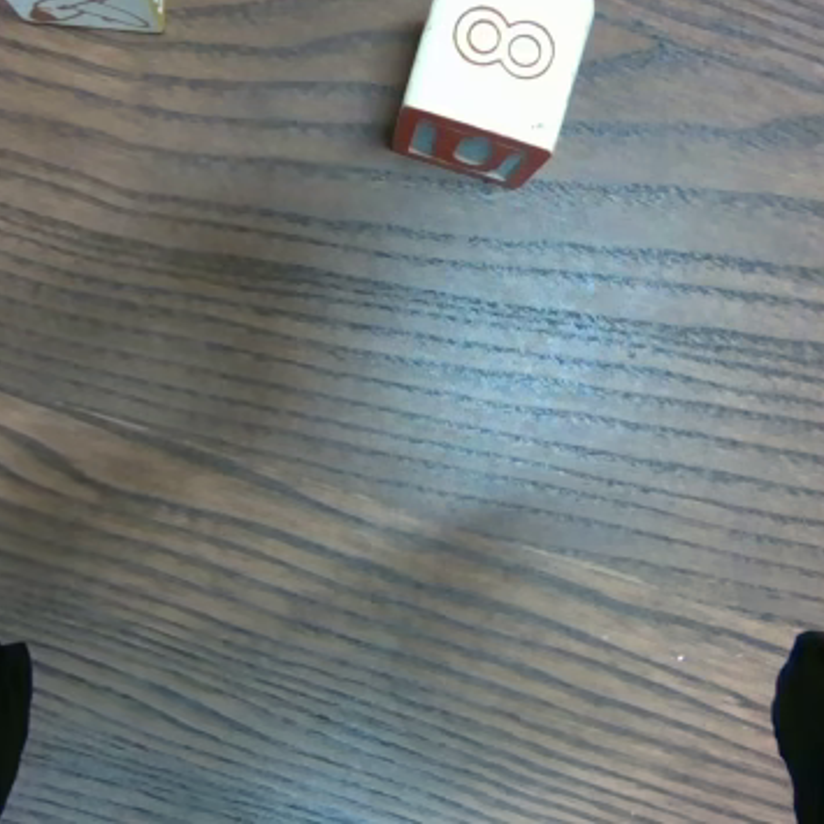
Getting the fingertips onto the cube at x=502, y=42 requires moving two centimetres right, seven centimetres up and eight centimetres forward.
